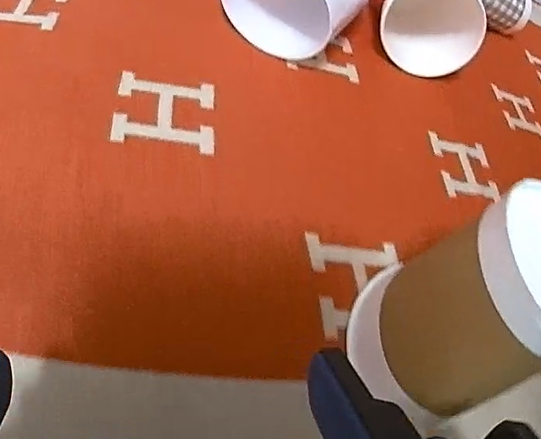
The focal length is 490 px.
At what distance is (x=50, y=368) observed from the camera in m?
0.145

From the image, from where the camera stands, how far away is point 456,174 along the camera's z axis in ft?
0.887

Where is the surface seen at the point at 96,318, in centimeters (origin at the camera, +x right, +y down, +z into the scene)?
(-6.1, 3.5, 16.0)

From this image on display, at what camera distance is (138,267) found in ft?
0.577

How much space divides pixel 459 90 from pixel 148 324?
27.4 centimetres

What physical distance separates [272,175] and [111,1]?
0.475 ft

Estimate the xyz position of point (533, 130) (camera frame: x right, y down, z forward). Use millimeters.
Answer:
(212, -68, 339)

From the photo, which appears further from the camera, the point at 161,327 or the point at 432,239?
the point at 432,239

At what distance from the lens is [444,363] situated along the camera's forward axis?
150 mm

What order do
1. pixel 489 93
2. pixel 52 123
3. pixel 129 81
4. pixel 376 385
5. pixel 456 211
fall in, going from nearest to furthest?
pixel 376 385 → pixel 52 123 → pixel 129 81 → pixel 456 211 → pixel 489 93

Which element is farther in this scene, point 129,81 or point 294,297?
point 129,81

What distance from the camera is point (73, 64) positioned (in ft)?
0.714

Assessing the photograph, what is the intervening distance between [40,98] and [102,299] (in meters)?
0.103

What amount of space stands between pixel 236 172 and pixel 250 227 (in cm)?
2.8

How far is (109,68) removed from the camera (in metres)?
0.224

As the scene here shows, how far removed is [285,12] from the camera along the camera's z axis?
254 millimetres

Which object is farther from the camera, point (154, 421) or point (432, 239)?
point (432, 239)

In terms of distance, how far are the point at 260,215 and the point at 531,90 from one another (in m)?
0.316

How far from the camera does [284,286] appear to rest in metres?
0.194

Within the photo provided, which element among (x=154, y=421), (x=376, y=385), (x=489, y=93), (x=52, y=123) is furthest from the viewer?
(x=489, y=93)

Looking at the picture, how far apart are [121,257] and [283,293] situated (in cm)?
6.5

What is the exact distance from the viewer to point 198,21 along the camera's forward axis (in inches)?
10.48

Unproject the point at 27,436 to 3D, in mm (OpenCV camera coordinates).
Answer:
(-75, 72, 131)
